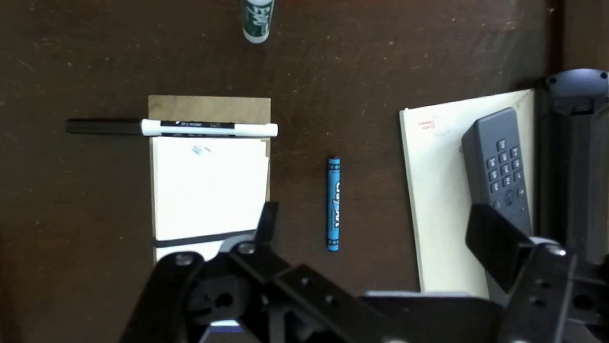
1. Could you tell me how far apart the black-capped marker seen at (209, 129) and the crayon seen at (334, 205) really are? Roughly is fine. Spell it out.
Eleven centimetres.
2. The point at (373, 204) is how far from the white to-do notepad seen at (209, 186)? Roughly is fine. Spell it out.
Thirteen centimetres.
3. Looking at this photo, what's the depth of the white to-do notepad seen at (209, 186)? Roughly is fine. Spell it out.
Twenty-four centimetres.
4. Looking at this photo, what's the depth of the cream-white book seen at (428, 191)? Roughly is fine. Spell it out.
Twenty-eight centimetres.
5. Depth estimate for the black-capped marker seen at (209, 129), please. Roughly is fine. Spell it out.
Twenty-four centimetres.
6. Estimate the distance that separates the cream-white book seen at (428, 191) and the point at (568, 257). Roughly is fine. Spell it out.
Seventeen centimetres.
7. farther from camera: the point at (265, 23) or the dark remote seen at (499, 162)?
The dark remote seen at (499, 162).
8. What depth does the camera see the crayon seen at (334, 205) at? Roughly is fine. Spell it out.
Twenty-seven centimetres.
